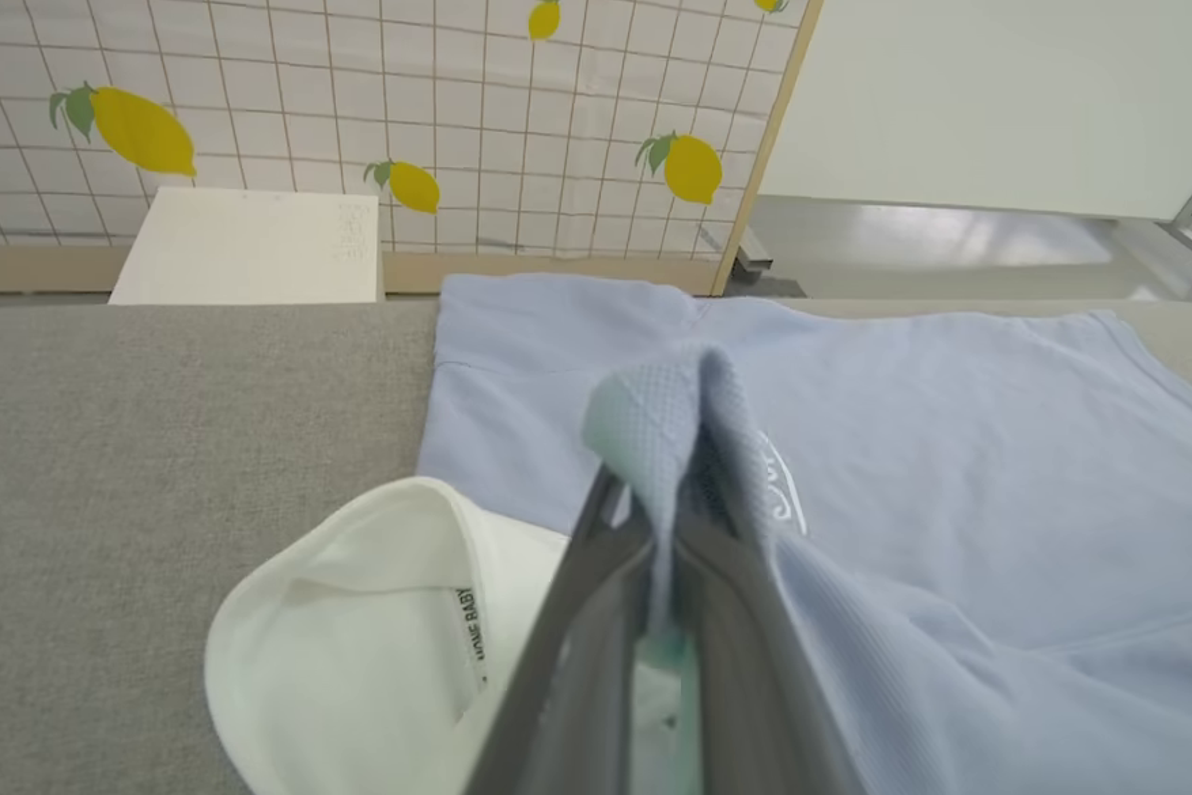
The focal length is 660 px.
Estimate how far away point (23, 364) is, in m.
0.244
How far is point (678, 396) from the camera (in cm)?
8.6
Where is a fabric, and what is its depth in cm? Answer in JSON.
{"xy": [362, 633], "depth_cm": 17.8}
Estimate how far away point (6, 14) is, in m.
0.534
